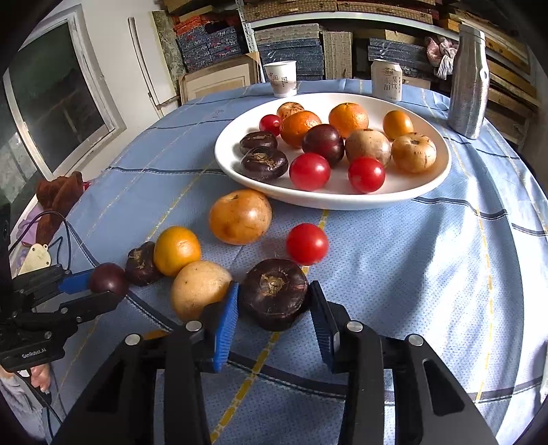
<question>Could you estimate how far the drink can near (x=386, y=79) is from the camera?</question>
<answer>280 mm</answer>
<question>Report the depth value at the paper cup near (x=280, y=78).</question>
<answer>364 mm</answer>
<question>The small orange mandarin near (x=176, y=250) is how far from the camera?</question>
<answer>134 mm</answer>
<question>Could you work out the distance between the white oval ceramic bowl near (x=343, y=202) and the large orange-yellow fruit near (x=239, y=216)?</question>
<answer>66 mm</answer>
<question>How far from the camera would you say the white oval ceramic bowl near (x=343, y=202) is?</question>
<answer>123 mm</answer>
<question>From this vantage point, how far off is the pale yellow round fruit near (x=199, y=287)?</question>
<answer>113 mm</answer>
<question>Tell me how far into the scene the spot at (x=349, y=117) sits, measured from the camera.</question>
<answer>196 mm</answer>
